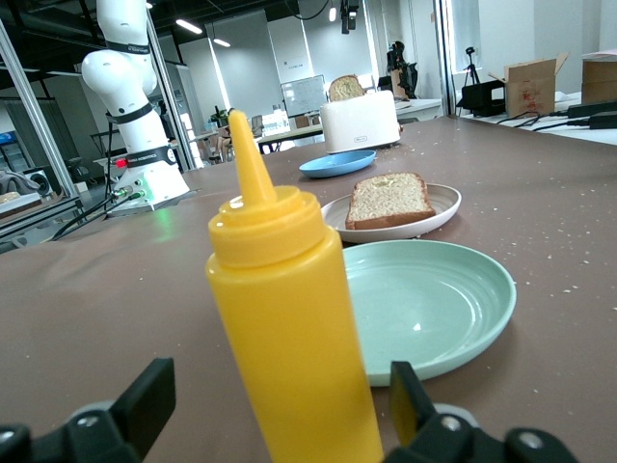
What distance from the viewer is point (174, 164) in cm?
105.9

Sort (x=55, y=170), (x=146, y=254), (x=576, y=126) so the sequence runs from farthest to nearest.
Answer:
(x=55, y=170)
(x=576, y=126)
(x=146, y=254)

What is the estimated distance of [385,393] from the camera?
0.761 feet

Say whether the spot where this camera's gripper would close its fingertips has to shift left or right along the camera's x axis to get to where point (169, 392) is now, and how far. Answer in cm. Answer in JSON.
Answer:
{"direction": "left", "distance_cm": 4.5}

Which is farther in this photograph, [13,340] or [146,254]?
[146,254]

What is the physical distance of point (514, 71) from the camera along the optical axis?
1161mm

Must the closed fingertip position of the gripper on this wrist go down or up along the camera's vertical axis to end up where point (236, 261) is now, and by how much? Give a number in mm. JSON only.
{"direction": "up", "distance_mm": 51}

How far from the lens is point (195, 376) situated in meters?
0.289

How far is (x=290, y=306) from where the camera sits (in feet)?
0.371

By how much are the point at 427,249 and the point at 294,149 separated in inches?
52.39

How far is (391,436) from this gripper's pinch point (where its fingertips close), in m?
0.085

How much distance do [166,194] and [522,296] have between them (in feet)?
3.046

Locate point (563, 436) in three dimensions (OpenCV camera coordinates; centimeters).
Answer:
(12.5, 10.1, 18.3)

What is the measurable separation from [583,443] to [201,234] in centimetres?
59.5

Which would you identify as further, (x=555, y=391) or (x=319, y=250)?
(x=555, y=391)

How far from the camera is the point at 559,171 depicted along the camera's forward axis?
57.7cm

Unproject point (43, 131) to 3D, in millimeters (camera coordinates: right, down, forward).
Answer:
(-1236, -470, 1709)

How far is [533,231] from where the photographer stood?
402mm

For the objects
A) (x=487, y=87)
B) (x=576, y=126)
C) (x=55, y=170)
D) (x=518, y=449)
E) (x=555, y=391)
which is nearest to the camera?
(x=518, y=449)

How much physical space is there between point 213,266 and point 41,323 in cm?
44.9

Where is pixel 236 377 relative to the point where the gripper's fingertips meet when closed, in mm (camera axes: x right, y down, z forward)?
(-45, 48, 114)

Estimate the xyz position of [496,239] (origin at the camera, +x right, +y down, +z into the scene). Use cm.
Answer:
(20.1, 0.7, 40.4)

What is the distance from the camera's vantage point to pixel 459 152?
86.5 centimetres

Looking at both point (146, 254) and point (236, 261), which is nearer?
point (236, 261)

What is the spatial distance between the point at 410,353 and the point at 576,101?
4.636 ft

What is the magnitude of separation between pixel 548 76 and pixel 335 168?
2.560 feet

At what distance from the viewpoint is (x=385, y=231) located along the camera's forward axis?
1.403 ft
